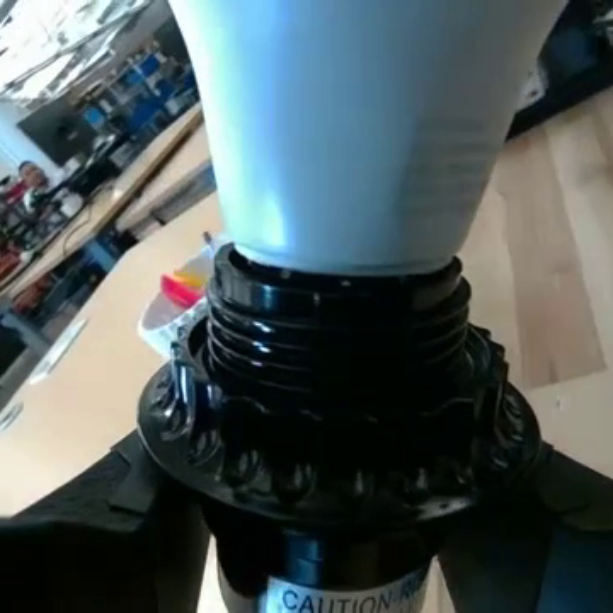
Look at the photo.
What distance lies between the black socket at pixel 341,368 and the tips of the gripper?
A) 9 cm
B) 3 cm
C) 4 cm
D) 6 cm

C)

